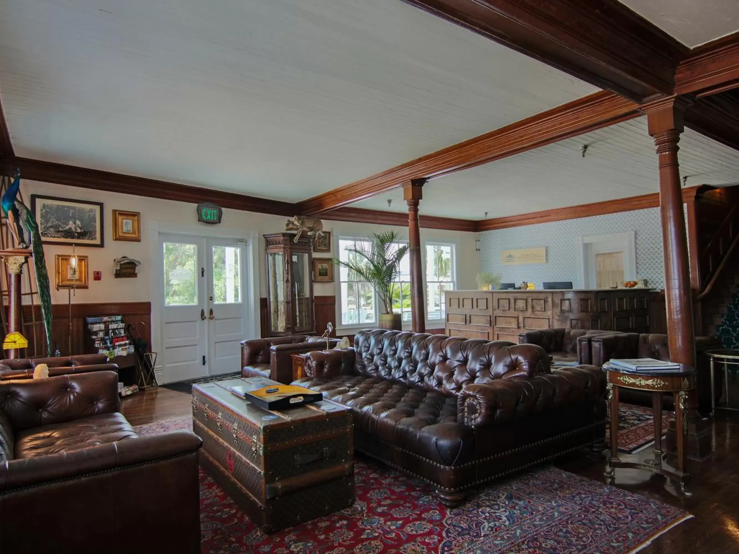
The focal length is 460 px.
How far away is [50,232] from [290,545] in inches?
210

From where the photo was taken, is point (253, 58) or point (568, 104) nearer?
point (253, 58)

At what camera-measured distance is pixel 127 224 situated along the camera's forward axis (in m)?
6.43

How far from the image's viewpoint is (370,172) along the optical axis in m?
6.34

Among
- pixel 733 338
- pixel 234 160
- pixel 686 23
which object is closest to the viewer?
pixel 686 23

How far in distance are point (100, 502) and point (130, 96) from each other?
3.21m

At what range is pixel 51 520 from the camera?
1.65m

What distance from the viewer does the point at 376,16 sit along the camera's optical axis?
269 cm

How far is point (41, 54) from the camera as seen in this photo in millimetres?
3145

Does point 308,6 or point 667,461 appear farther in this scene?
point 667,461

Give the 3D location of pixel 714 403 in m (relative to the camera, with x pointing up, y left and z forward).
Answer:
(-1.26, -3.43, 4.48)

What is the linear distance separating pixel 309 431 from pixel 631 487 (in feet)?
6.72

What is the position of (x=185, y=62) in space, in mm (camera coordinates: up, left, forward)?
(1481, 1265, 3224)

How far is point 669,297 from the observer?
11.4 feet

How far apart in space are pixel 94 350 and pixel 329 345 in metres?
2.97

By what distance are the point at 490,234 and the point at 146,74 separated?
871 cm

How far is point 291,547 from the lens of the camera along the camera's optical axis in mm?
2305

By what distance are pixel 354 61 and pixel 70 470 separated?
2.86 metres

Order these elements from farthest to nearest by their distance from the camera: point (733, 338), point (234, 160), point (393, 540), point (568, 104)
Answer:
point (733, 338)
point (234, 160)
point (568, 104)
point (393, 540)

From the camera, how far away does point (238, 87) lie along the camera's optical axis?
3632 mm

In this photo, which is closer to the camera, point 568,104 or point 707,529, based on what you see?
point 707,529

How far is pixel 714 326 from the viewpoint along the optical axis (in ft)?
23.8

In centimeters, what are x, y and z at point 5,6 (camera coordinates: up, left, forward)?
(150, 201, 262)
